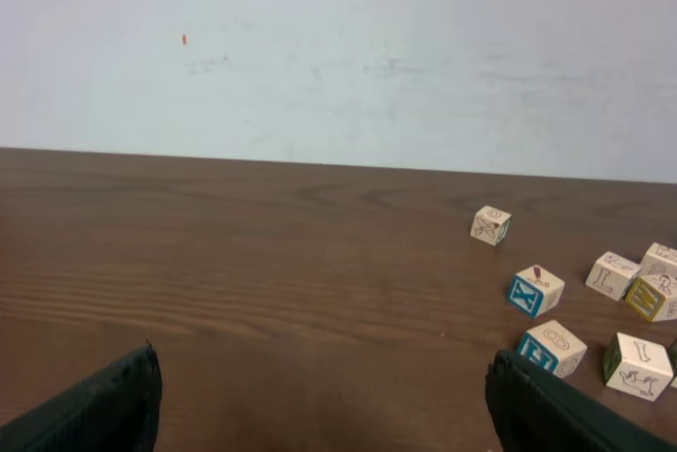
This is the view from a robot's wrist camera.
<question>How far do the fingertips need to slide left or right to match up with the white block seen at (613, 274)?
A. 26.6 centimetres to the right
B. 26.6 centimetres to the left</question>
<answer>A</answer>
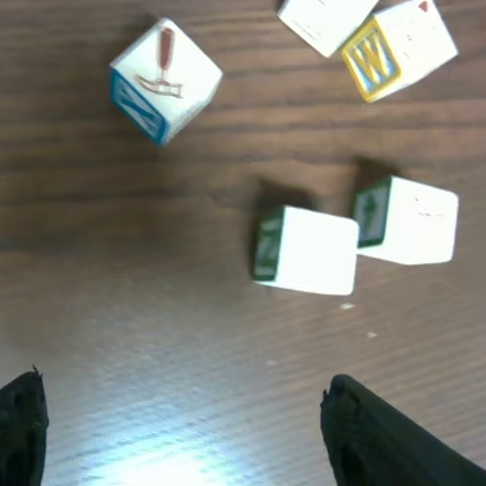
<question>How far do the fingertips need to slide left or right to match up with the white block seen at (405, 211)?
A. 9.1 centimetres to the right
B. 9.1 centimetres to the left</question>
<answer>A</answer>
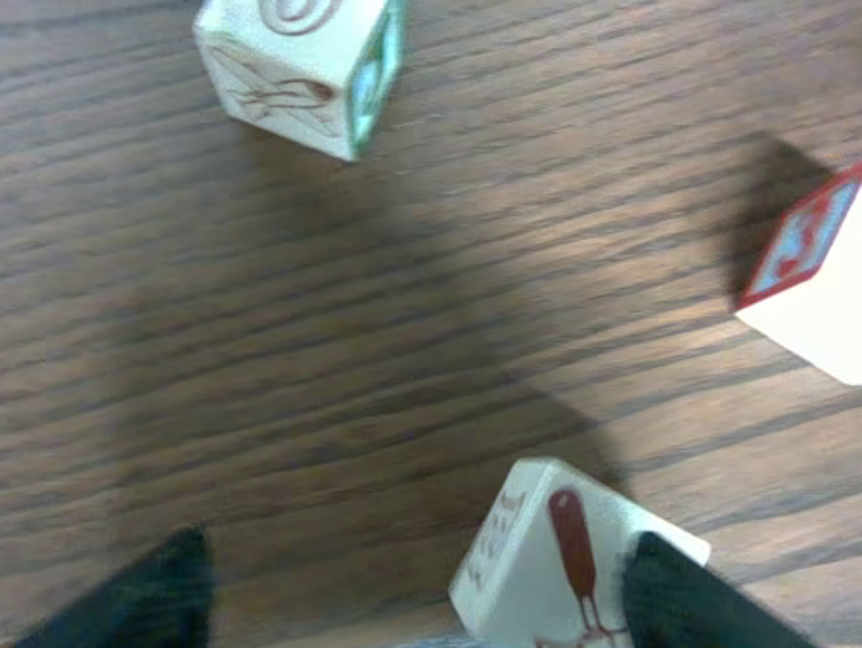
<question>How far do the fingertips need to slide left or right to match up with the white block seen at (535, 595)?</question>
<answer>1.9 centimetres to the right.</answer>
